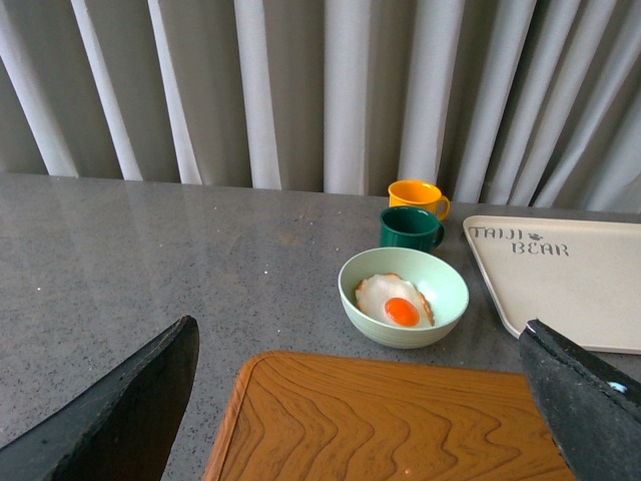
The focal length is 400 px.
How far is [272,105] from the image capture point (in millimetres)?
611

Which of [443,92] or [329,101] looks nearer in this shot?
[443,92]

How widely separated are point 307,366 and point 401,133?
0.45 metres

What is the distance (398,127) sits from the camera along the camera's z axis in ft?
2.14

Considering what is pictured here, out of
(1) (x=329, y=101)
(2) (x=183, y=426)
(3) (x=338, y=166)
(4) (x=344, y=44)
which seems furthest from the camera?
(3) (x=338, y=166)

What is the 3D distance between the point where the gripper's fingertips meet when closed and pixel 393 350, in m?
0.31

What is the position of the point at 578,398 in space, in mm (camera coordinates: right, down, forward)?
(52, 31, 80)

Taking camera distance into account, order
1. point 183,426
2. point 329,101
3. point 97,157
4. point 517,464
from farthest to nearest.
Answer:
point 97,157, point 329,101, point 183,426, point 517,464

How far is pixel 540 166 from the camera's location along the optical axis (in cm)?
62.4

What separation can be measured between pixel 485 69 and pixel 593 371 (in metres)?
0.58

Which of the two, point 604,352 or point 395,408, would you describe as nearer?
point 395,408

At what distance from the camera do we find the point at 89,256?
53.3 centimetres

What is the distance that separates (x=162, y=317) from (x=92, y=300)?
9.5 centimetres

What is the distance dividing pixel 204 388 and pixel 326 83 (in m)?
0.47

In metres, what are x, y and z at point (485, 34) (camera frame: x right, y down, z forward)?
(0.227, -0.291, 0.544)

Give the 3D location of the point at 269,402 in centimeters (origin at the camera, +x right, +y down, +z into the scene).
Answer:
(-4.1, 12.9, 32.9)

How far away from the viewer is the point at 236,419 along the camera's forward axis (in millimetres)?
315

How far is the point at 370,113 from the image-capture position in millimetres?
613

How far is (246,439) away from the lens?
0.991 ft

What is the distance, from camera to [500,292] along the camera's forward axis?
1.568ft

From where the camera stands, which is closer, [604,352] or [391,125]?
[604,352]

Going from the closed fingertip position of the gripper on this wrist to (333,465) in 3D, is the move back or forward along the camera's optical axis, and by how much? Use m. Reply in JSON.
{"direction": "forward", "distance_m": 0.184}

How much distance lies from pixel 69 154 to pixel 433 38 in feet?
2.14

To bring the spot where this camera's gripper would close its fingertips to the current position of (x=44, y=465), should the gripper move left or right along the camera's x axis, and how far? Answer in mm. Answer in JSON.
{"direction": "left", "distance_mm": 48}

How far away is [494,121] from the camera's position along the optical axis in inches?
23.25

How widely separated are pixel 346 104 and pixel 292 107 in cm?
9.0

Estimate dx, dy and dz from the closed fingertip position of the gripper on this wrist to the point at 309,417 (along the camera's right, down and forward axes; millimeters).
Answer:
(-17, 115, 217)
